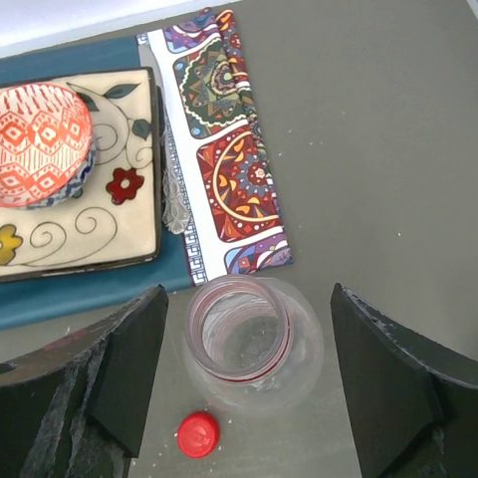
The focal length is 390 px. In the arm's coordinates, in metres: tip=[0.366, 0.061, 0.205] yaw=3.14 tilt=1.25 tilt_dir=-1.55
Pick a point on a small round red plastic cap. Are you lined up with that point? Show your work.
Small round red plastic cap: pixel (198, 434)
Where the gripper would land, going straight down: (270, 349)
Gap right in the picture ≈ -0.056 m
Gap up in the picture ≈ -0.063 m
Picture right, in the arm's axes = (cos(yaw), sin(yaw)) = (cos(3.14), sin(3.14)) = (-1.000, 0.002)
Picture up, in the arm's axes = (-sin(yaw), cos(yaw)) = (-0.002, -1.000)
Move = gap right × picture right + gap up × picture up = -0.056 × (-1.000, 0.002) + (-0.063) × (-0.002, -1.000) = (0.056, 0.063) m
New position = tip + move = (0.366, 0.061) + (0.056, 0.063) = (0.422, 0.124) m
Distance to move = √(0.056² + 0.063²) = 0.084 m
Lined up (within 0.02 m)? 0.084 ≥ 0.02, so no
